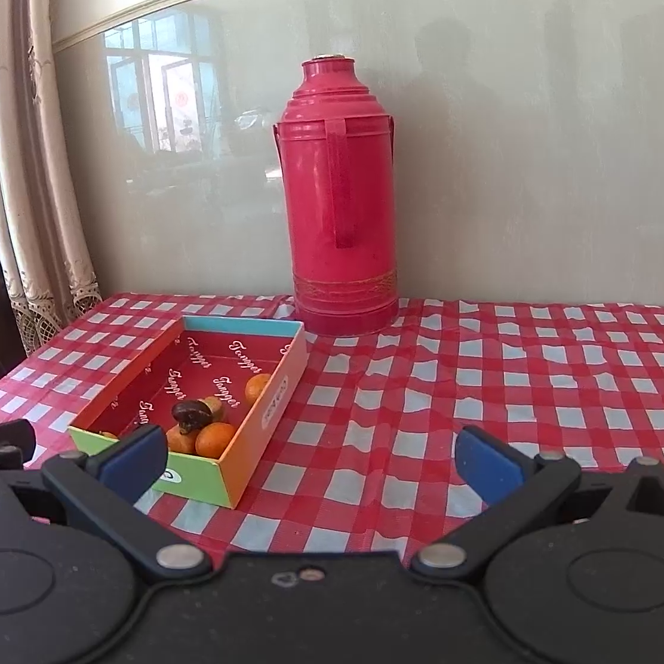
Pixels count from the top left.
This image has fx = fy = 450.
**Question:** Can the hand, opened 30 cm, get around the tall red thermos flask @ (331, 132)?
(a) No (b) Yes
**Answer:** b

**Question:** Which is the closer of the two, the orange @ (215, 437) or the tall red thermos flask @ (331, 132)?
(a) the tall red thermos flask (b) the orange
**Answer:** b

